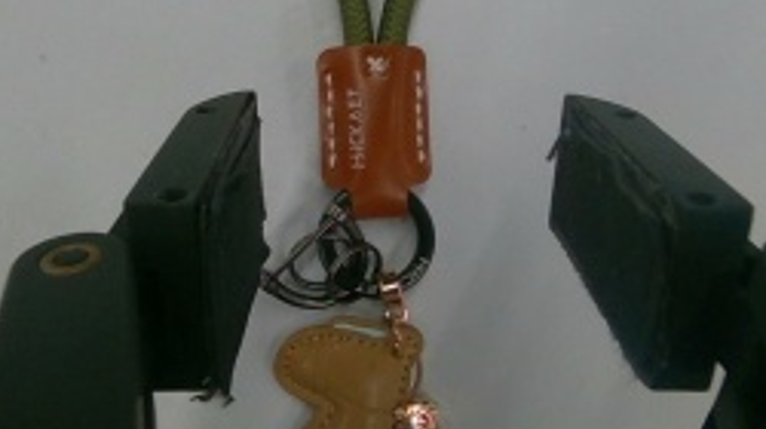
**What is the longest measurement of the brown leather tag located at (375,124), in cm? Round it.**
about 4 cm

